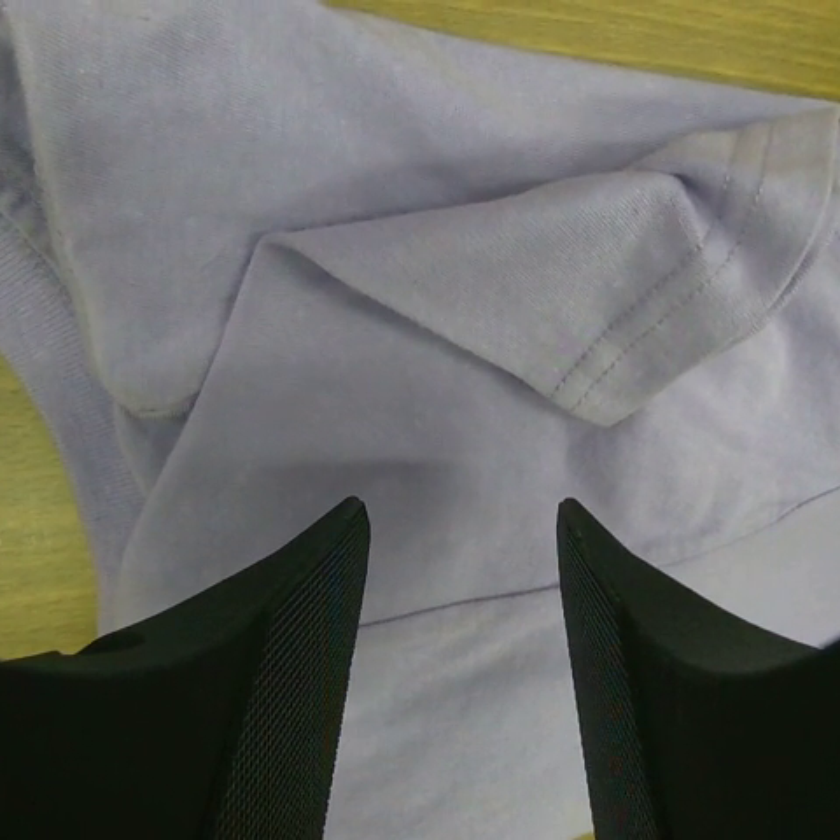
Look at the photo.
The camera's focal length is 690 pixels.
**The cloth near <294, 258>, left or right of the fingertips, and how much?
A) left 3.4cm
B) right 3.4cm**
A

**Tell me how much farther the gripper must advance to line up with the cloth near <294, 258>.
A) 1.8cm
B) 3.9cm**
B

